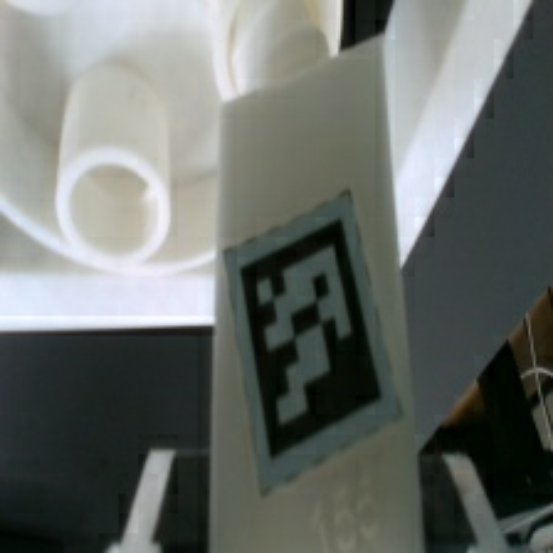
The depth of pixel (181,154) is 14.3 centimetres.
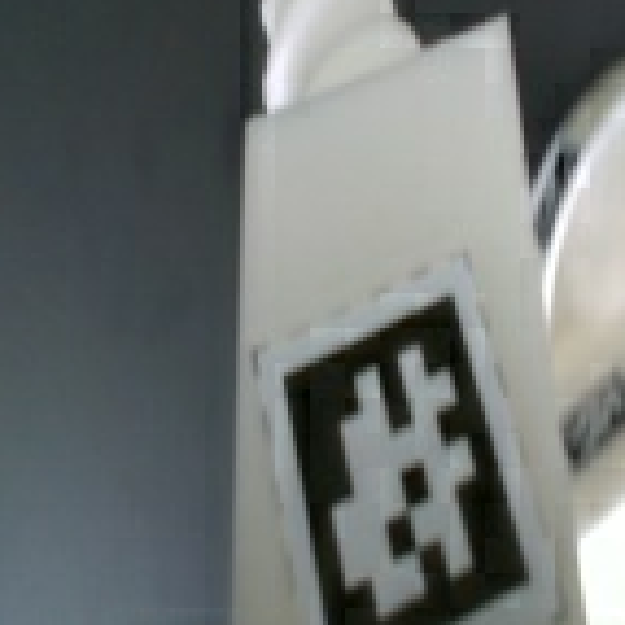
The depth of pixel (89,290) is 24.0 centimetres.
